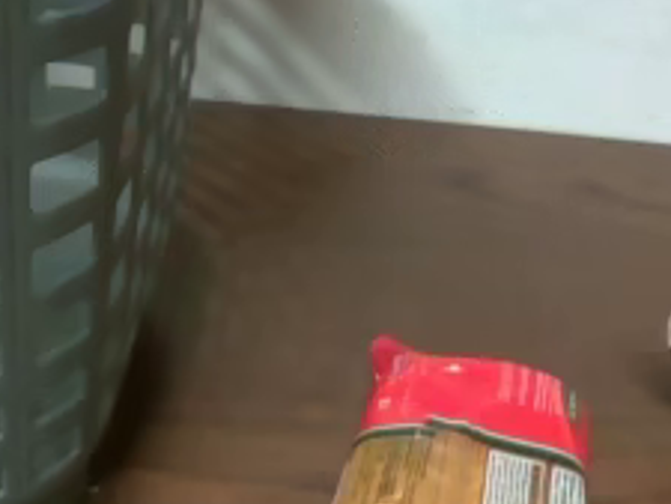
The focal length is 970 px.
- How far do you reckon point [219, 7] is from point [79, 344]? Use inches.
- Around 15.1 in.
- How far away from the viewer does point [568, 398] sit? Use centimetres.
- I'd say 34.3 cm.
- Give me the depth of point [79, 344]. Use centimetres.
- Estimated at 25.6 cm.
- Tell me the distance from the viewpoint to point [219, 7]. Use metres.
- The depth is 0.598 m.
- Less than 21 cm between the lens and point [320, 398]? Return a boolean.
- False
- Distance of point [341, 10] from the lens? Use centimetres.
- 59.7 cm or so.
